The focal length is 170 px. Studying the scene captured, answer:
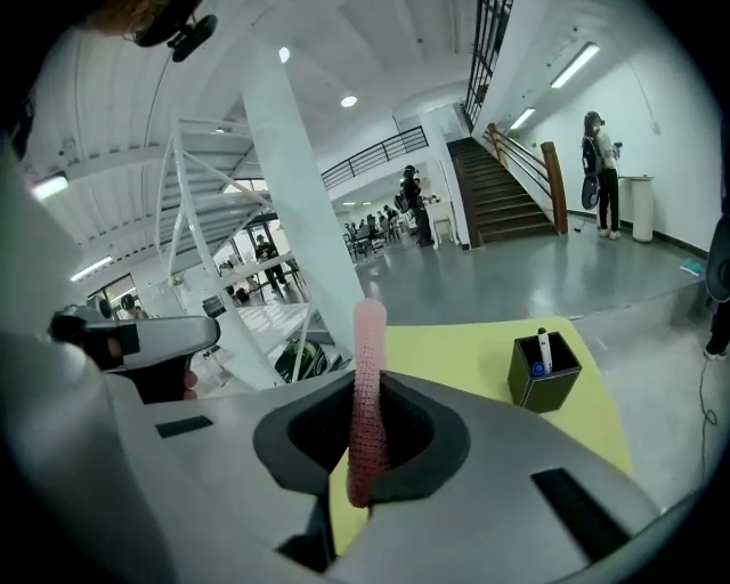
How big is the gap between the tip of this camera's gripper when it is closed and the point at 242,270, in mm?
906

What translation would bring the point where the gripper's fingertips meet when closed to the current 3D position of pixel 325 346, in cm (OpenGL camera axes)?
(-33.7, -44.8, -127.0)

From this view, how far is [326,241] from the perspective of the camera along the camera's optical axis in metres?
0.953

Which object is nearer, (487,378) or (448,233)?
(487,378)

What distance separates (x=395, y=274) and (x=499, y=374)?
7.119ft

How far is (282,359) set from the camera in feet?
3.486

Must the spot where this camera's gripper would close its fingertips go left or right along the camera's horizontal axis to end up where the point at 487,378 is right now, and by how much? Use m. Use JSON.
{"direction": "right", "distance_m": 0.262}

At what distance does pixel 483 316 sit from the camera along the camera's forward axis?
1.054 meters

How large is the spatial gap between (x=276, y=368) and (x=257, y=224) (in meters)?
6.538

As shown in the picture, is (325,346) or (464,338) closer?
(464,338)

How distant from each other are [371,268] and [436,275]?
1454 millimetres

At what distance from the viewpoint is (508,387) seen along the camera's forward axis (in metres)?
0.256

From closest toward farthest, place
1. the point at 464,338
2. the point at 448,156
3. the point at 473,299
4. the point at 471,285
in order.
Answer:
the point at 464,338 < the point at 473,299 < the point at 471,285 < the point at 448,156

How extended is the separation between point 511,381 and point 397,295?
5.096ft

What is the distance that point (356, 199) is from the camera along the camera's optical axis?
600.3 centimetres

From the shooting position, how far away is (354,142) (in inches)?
203.34

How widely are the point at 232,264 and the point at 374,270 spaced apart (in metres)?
4.993

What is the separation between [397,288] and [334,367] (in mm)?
1156

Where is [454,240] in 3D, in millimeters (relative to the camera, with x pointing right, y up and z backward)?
(1438, 758, -2617)

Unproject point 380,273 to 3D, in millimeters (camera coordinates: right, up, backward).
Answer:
(211, 204, -2689)

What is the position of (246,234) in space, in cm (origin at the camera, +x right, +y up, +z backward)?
(-431.4, 186.5, -536.6)

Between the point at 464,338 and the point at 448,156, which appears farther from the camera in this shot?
the point at 448,156

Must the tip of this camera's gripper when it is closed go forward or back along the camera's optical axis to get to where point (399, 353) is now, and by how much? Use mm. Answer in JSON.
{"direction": "forward", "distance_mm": 363}

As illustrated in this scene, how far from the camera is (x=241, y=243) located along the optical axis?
5178 mm

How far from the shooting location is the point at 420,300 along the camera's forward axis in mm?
1548

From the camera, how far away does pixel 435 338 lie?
46.9 cm

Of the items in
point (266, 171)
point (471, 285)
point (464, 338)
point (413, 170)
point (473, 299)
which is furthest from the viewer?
point (413, 170)
